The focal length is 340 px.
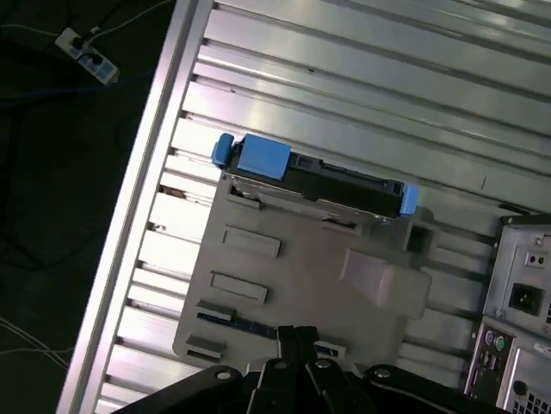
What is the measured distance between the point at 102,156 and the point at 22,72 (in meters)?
0.402

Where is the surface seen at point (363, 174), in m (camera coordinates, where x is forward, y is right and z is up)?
(0.196, 0.052, 0.021)

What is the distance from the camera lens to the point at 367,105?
35.3 cm

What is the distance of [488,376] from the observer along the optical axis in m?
0.309

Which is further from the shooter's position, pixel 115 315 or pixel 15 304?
pixel 15 304

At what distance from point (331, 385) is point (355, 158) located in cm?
28.1

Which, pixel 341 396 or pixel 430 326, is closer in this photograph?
pixel 341 396

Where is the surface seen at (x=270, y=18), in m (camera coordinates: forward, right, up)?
(0.358, -0.003, 0.203)

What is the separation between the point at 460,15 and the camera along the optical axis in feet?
1.165

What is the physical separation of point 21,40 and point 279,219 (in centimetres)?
135.7

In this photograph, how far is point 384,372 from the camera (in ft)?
0.366

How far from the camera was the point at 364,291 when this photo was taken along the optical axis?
239 millimetres

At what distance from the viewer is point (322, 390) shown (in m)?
0.098

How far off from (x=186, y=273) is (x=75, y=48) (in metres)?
1.175

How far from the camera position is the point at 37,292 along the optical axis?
117.0cm

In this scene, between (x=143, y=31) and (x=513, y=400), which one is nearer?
(x=513, y=400)

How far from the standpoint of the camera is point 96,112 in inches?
46.39

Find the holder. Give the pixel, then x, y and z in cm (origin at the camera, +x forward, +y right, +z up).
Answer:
(292, 276), at (33.7, 1.9, -6.5)
